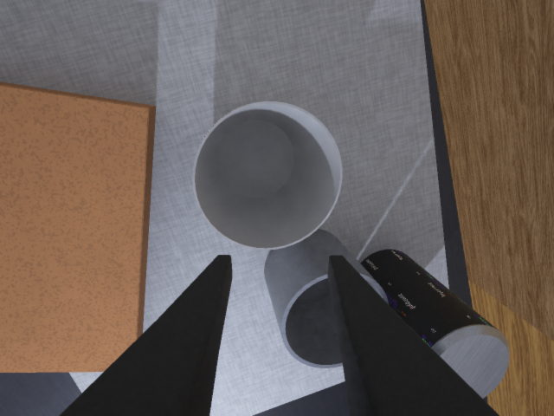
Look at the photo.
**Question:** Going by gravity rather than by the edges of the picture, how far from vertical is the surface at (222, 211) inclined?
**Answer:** 11°.

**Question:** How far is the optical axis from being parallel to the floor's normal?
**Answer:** 21°.

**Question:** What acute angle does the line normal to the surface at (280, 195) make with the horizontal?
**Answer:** 20°.

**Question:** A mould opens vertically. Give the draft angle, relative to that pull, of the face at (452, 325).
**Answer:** 0°.

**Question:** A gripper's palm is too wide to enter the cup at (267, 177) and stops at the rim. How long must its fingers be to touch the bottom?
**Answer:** 0.07 metres.

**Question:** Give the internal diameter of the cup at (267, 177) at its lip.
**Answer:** 0.09 metres.

